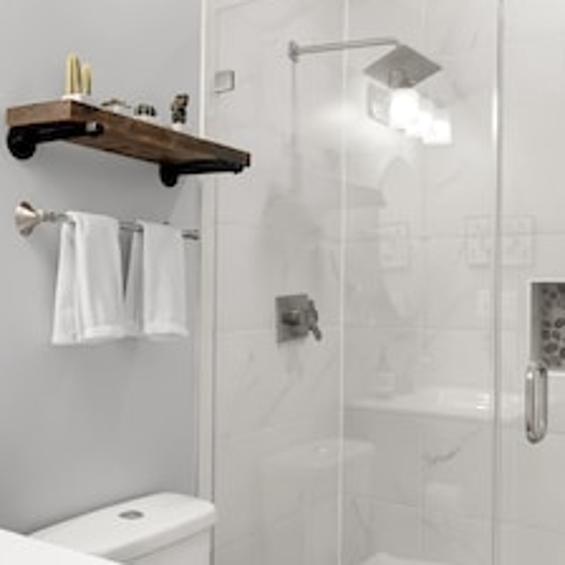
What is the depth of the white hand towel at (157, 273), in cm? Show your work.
Opposite edges: (155, 222), (157, 338)
Actual size ≈ 25.2 cm
Apparent size = √((157 - 155)² + (338 - 222)²) = 116 px
Focal length ≈ 780 px
Distance from the camera = focal length · actual size / apparent size = 780 · 25.2 / 116 = 169.4 cm
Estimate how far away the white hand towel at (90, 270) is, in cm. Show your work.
Opposite edges: (90, 213), (90, 343)
Actual size ≈ 25.6 cm
Apparent size = 343 - 213 = 130 px
Distance from the camera = focal length · actual size / apparent size = 780 · 25.6 / 130 = 153.6 cm
